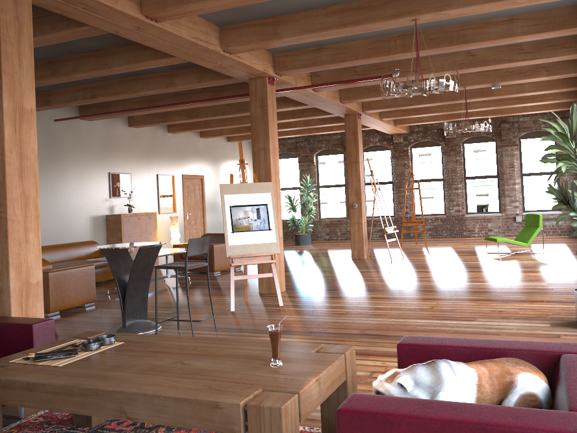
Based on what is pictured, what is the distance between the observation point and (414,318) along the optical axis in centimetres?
612

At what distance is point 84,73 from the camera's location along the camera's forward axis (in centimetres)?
759

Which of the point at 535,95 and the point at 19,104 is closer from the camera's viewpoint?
the point at 19,104

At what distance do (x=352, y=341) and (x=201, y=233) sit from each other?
413 inches

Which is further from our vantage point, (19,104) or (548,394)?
(19,104)

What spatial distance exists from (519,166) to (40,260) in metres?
13.8

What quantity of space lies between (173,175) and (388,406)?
12777mm

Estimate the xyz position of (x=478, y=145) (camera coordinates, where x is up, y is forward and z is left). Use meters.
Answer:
(1.99, 15.93, -5.31)

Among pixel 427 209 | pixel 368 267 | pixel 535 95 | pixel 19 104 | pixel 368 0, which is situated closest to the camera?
pixel 19 104

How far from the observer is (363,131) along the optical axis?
17.0 metres

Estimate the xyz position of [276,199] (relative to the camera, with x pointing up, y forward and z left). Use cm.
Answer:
(25, 825, 17)

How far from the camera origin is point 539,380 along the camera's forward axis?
2.27 m

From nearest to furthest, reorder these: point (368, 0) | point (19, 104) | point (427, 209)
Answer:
point (19, 104)
point (368, 0)
point (427, 209)

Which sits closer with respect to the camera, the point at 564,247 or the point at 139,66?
the point at 139,66

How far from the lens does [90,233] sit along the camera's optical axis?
11.6 metres

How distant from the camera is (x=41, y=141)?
10.5 m

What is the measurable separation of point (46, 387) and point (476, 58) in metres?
7.55

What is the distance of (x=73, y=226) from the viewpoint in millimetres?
11185

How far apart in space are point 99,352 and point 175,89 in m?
6.42

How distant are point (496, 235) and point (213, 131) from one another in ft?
26.8

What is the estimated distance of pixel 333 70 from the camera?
9.22 metres

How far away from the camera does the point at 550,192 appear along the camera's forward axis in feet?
17.9

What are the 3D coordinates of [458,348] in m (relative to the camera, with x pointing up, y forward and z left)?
(-0.60, 2.65, -0.77)
